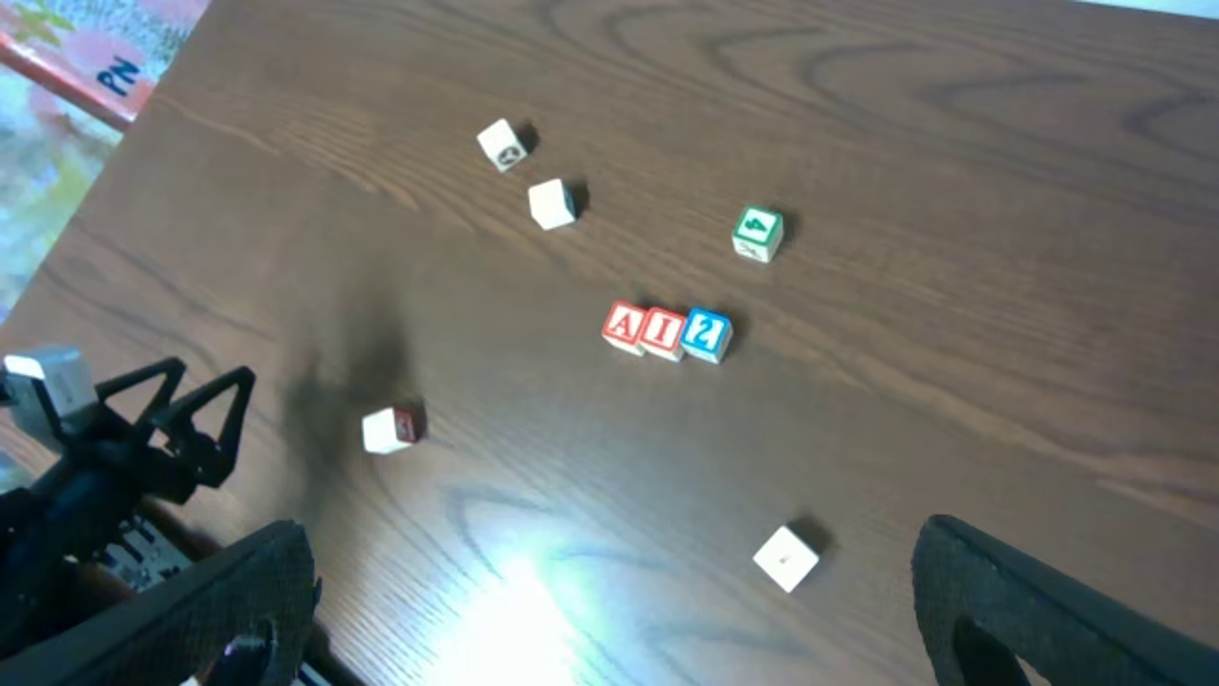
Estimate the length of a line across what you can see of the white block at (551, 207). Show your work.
Real span ≈ 3.9 cm
Endpoints: (543, 183), (558, 226)
Apparent span = √((558 − 543)² + (226 − 183)²) = 46 px
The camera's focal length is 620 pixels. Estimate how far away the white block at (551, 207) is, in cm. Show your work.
Depth = focal length × real span / apparent span = 620 × 3.9 / 46 = 52.6 cm
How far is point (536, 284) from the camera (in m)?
0.552
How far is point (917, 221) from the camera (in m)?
0.465
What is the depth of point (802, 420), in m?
0.451
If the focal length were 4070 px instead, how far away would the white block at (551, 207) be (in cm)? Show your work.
Depth = focal length × real span / apparent span = 4070 × 3.9 / 46 = 345.1 cm
